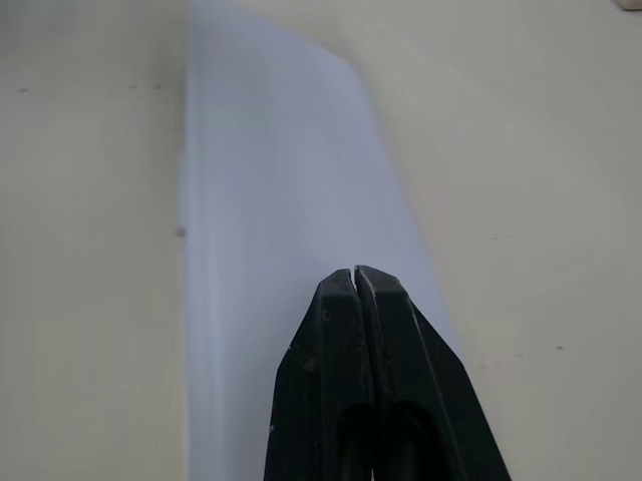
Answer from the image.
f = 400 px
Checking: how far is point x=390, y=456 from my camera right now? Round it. Approximately 2 in
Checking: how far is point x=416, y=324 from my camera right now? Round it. Approximately 3 in
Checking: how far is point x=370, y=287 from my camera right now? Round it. Approximately 3 in
